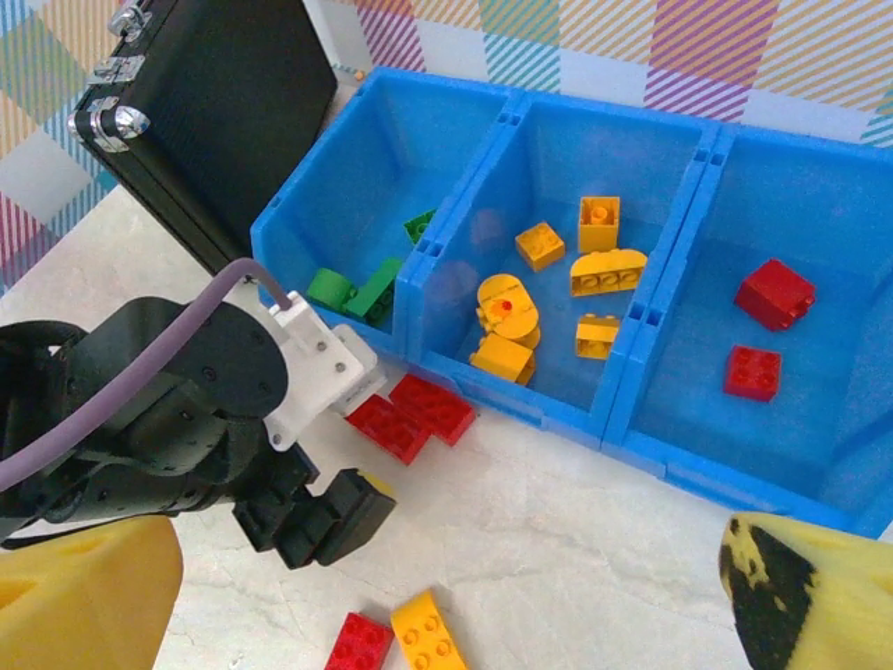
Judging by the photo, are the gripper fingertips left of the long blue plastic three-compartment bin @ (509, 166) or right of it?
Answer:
left
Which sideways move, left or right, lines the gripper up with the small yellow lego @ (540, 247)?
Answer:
right
